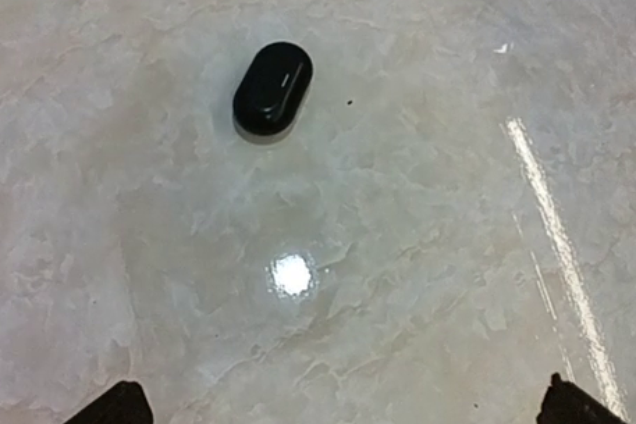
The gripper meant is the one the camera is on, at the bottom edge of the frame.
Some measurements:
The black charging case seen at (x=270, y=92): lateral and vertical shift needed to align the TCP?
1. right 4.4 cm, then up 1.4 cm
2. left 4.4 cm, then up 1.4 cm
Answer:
2. left 4.4 cm, then up 1.4 cm
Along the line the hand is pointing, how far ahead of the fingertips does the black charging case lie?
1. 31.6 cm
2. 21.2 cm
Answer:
2. 21.2 cm
